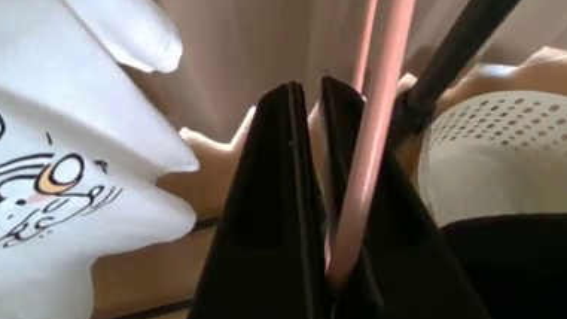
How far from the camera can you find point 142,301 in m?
1.114

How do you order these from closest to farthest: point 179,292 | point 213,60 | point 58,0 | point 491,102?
1. point 58,0
2. point 213,60
3. point 491,102
4. point 179,292

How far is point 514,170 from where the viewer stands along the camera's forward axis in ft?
3.885

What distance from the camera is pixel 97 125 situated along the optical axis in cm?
49.1

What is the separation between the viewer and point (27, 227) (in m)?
0.494

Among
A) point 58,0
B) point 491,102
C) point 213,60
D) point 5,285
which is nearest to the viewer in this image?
point 58,0

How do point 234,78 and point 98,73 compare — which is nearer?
point 98,73

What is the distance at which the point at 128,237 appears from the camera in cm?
71.9

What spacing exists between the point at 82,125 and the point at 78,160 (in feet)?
0.123

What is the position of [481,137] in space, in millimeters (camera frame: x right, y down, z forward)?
(464, -52, 1151)

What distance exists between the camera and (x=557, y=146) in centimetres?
105.7

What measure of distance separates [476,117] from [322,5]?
1.717 ft

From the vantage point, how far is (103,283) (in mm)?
1122

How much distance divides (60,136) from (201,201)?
0.760m

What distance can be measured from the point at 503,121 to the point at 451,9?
0.353 metres

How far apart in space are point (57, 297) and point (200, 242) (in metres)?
0.491

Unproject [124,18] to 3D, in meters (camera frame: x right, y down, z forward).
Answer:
(-0.139, -0.123, 0.411)

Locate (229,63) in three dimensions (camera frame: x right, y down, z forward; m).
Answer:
(-0.089, -0.159, 0.788)

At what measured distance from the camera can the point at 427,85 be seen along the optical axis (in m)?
0.324

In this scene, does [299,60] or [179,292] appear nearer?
[299,60]

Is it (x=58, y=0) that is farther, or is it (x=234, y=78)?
(x=234, y=78)

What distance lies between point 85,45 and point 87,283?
20.01 inches

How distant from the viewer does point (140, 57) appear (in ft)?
1.517
